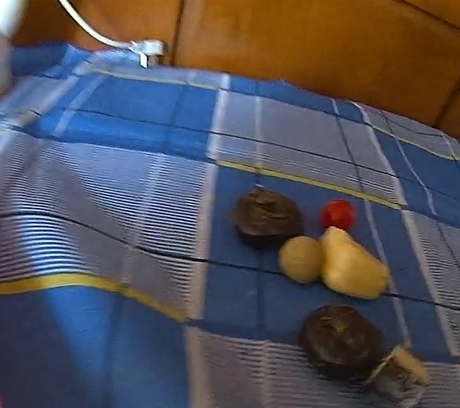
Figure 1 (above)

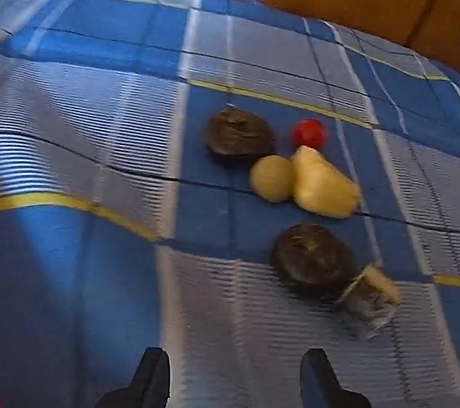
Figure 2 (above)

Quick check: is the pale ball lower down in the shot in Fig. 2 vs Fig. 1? No.
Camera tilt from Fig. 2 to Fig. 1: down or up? Up.
